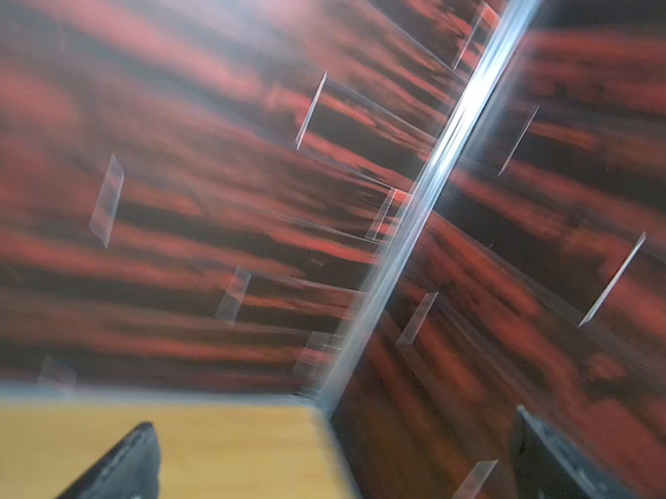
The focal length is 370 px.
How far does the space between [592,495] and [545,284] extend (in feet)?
1.684

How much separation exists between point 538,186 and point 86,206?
0.652 meters

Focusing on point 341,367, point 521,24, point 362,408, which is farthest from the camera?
point 341,367

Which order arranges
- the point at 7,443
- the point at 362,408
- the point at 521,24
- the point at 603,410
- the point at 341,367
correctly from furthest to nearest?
the point at 341,367 → the point at 362,408 → the point at 521,24 → the point at 7,443 → the point at 603,410

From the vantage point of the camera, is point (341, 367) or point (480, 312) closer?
point (480, 312)

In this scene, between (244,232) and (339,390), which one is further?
(339,390)

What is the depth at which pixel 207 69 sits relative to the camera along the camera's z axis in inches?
19.08

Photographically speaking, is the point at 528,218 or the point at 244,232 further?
the point at 244,232

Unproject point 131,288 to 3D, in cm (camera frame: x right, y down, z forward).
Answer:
(-31.9, 5.6, 58.9)

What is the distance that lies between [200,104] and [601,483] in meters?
0.539

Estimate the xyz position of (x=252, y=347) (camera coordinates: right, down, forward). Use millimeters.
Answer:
(-161, 180, 749)

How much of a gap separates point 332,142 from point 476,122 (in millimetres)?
278

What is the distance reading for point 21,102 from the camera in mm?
425

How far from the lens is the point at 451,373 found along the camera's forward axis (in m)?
0.625

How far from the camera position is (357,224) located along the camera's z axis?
711 millimetres

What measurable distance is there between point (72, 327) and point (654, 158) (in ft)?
2.726

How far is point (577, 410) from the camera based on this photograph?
467 millimetres

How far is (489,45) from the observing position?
64.0cm

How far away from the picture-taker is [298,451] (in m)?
0.745

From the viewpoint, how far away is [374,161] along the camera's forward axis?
659mm

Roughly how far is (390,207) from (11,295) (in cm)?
61.9

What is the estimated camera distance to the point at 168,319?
64.4 cm

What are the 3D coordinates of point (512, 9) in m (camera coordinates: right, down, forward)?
(0.309, -0.387, 0.618)
